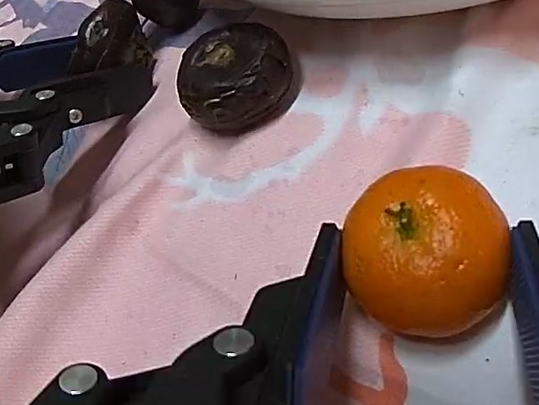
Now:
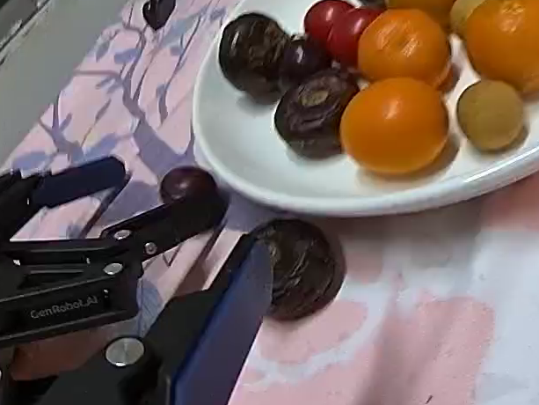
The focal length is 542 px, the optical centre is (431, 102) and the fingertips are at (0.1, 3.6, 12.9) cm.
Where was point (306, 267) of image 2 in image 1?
[263, 66]
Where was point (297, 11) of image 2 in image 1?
out of view
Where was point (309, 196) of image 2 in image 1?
out of view
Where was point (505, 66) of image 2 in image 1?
out of view
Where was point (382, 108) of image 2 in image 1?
out of view
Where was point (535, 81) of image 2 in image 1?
out of view
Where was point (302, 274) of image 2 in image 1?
[258, 73]
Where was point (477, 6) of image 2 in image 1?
out of view
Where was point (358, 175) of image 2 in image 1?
out of view
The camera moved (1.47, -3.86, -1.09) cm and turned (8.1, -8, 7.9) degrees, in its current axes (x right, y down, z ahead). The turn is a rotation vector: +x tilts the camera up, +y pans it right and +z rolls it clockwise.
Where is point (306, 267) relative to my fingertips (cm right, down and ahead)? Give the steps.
Match in image 1: (263, 66)
Lens distortion: too large to triangulate
Estimated depth ≈ 17.7 cm
Right of the camera ≈ -4.3 cm
Down from the camera ≈ 5.7 cm
From the fingertips = (right, down, depth) - fingertips = (-4.3, 5.7, 17.7) - (0.1, 3.6, 12.9) = (-4.4, 2.1, 4.8) cm
Is that point where the fingertips would close? no
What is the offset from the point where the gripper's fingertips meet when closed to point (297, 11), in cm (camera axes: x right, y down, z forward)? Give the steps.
Match in image 1: out of view, so can't triangulate
Estimated depth ≈ 32.3 cm
Right of the camera ≈ -8.2 cm
Down from the camera ≈ -5.6 cm
From the fingertips = (right, down, depth) - fingertips = (-8.2, -5.6, 32.3) - (0.1, 3.6, 12.9) = (-8.3, -9.2, 19.4) cm
Is that point where the fingertips would close? no
